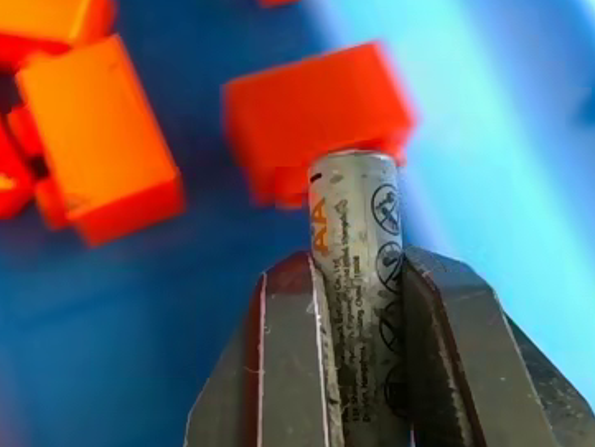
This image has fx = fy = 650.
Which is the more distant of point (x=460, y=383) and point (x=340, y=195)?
point (x=340, y=195)
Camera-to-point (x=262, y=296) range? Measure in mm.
82 mm
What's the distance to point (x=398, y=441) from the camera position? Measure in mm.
83 mm
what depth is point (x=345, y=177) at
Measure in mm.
95 mm
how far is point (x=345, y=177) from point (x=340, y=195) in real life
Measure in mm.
3 mm
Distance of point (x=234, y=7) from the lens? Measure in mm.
146 mm
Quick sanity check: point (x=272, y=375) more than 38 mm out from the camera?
yes
